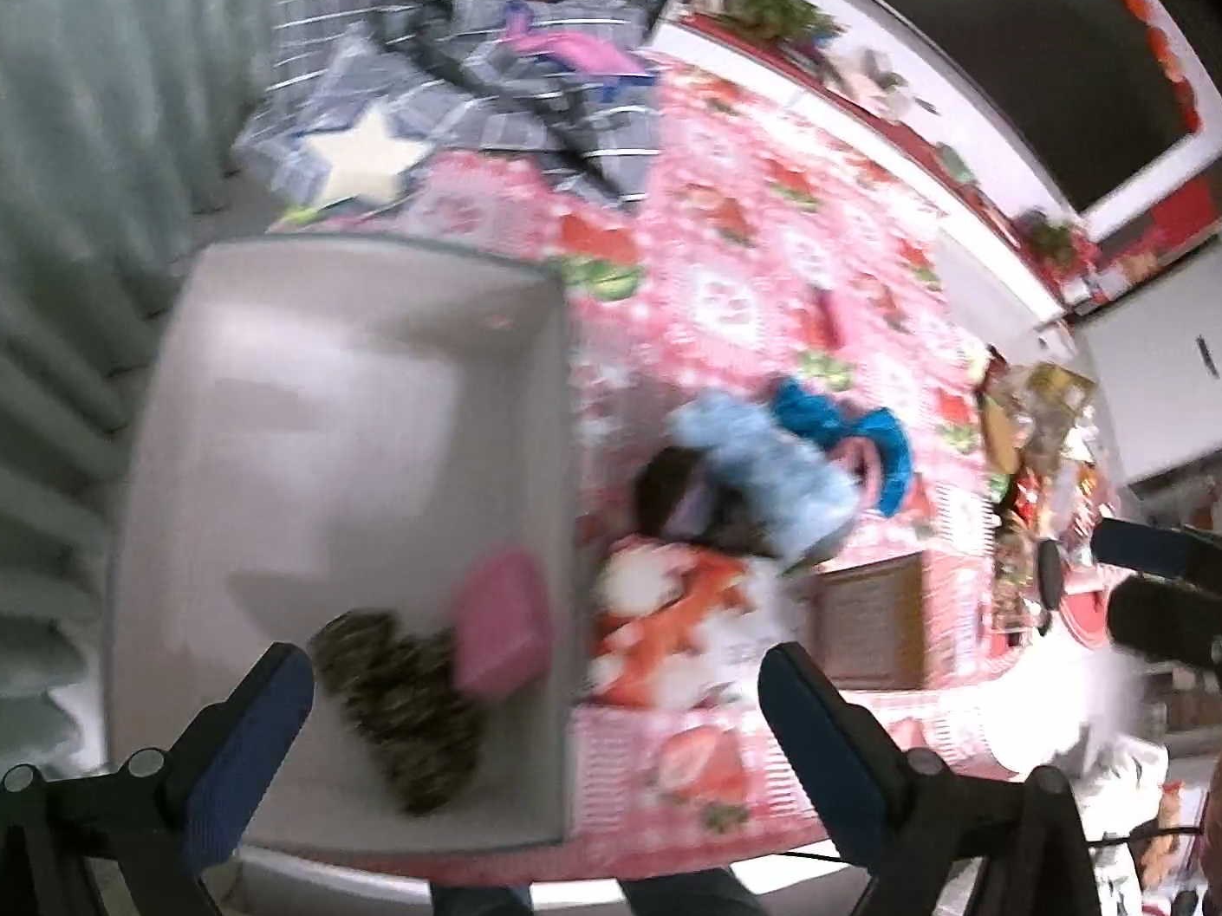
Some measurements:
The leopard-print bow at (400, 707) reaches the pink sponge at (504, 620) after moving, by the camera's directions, 0.052 meters to the right, 0.046 meters up and 0.002 meters back.
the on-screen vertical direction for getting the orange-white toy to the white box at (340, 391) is up
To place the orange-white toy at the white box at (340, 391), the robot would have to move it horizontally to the left in the image.
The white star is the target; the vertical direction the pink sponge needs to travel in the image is up.
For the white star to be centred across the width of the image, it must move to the right.
